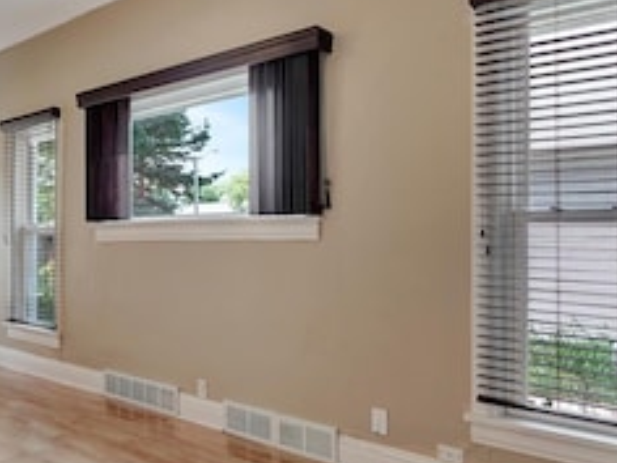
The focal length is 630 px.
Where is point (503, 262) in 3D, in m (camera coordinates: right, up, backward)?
(0.76, -0.13, -2.70)

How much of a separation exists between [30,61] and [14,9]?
623 millimetres

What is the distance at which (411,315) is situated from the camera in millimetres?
2920

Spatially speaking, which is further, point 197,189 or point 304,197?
point 197,189

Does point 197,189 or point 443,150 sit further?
point 197,189

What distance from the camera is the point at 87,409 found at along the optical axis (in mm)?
3985

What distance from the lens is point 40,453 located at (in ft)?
10.4

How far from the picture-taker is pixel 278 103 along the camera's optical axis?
332cm

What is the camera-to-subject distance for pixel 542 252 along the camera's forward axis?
8.62ft

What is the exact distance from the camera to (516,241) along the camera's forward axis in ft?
8.78

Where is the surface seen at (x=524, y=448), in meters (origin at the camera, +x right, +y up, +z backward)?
(0.81, -0.85, -2.62)

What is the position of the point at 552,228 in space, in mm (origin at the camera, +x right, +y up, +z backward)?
(920, 13, -2612)

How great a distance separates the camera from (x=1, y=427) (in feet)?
11.7

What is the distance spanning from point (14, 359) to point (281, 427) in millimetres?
2904

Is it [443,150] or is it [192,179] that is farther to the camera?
[192,179]

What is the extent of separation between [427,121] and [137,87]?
2.05m

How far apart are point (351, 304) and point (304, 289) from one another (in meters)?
0.30

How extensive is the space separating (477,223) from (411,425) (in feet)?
3.12

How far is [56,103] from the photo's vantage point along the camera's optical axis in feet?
15.4

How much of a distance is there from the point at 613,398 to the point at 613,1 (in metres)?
1.46

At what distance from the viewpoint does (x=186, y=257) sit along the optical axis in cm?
382
